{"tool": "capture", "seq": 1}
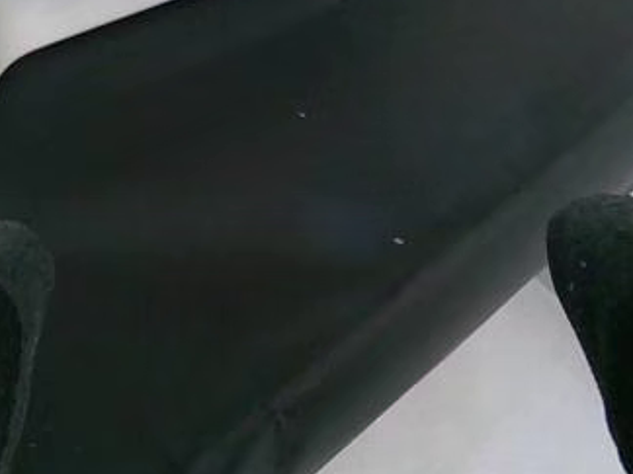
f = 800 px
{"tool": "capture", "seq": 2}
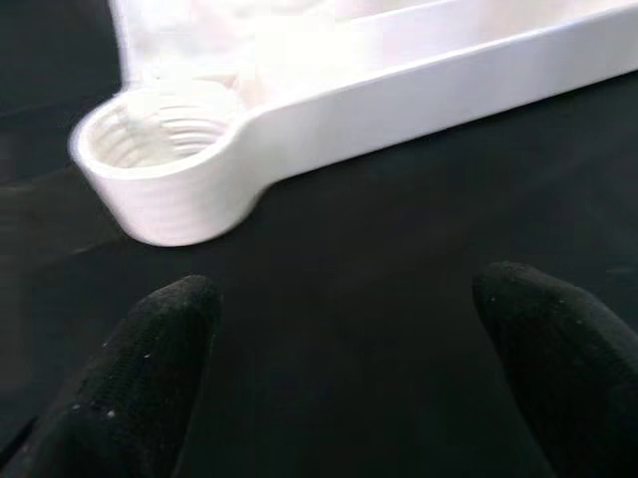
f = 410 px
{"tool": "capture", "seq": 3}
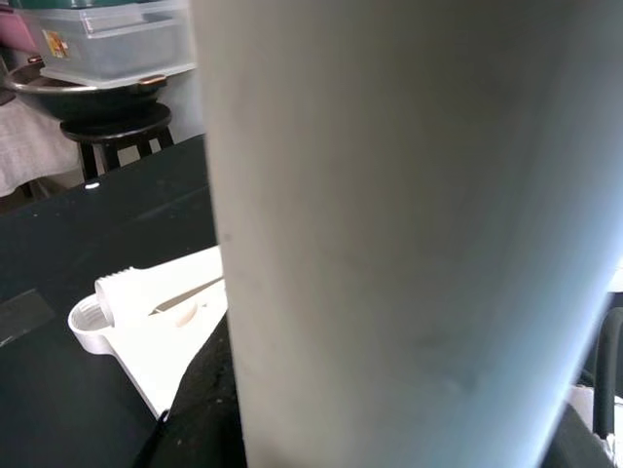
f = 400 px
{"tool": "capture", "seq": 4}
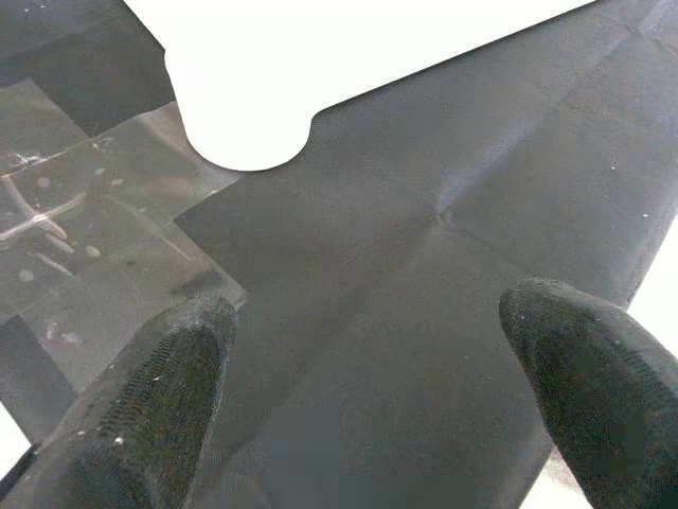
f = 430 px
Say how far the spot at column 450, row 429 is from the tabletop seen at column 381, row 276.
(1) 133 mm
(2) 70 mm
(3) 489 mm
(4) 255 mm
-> (2) 70 mm
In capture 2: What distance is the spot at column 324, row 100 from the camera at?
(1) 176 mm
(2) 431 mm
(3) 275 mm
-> (1) 176 mm
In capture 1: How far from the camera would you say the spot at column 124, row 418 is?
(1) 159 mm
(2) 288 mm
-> (1) 159 mm
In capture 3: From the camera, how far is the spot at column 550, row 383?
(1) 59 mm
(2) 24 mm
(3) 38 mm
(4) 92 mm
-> (1) 59 mm
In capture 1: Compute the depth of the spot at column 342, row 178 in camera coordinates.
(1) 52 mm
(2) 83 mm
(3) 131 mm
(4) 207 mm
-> (4) 207 mm
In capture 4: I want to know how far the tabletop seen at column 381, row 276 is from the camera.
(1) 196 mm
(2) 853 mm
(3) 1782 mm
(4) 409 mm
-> (1) 196 mm
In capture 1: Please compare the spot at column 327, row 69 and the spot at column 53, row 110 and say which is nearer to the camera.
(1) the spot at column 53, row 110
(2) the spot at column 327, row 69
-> (1) the spot at column 53, row 110
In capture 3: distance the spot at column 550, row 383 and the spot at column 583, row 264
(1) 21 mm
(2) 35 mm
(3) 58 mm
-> (1) 21 mm
